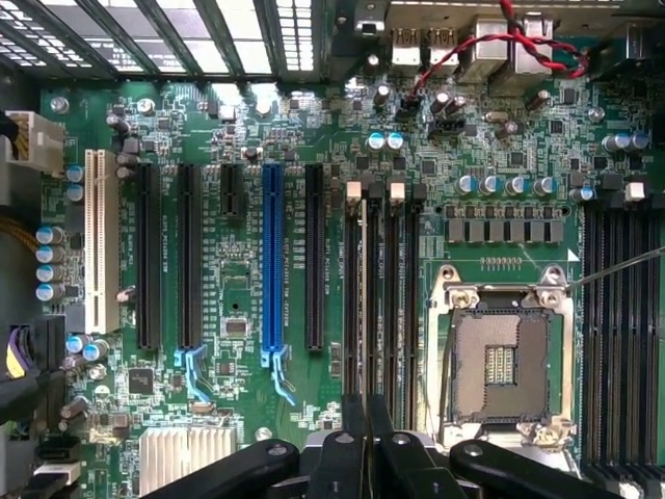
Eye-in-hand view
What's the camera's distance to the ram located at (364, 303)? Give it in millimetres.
Its depth is about 201 millimetres.
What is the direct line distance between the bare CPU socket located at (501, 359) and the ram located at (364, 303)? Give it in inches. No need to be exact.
My estimate is 3 inches.
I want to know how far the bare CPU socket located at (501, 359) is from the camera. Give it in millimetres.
Depth: 209 millimetres.
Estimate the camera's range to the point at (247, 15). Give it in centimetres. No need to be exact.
The depth is 15 centimetres.
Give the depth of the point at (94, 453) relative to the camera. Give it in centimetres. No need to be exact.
It's 20 centimetres away.
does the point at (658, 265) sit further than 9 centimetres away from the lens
yes
